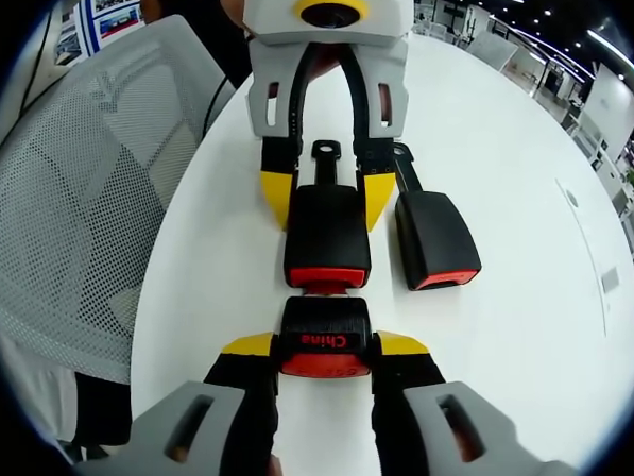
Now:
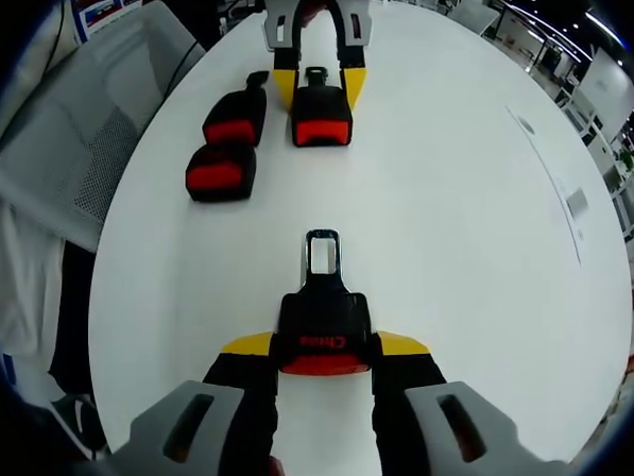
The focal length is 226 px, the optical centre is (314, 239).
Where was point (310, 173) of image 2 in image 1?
[425, 322]
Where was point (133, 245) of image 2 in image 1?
hidden
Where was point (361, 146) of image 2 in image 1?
hidden
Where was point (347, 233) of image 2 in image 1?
hidden
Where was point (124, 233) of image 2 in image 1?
[170, 375]
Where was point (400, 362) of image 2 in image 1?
on the gripper
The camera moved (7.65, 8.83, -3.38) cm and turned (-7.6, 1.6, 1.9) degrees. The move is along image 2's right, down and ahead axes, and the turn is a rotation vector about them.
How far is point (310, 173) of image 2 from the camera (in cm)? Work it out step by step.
Same point in image 1: (425, 322)
Lens distortion: too large to triangulate
Estimated depth ≈ 17.6 cm
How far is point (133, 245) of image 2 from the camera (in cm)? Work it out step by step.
Same point in image 1: hidden, so can't triangulate
Estimated depth ≈ 15.0 cm
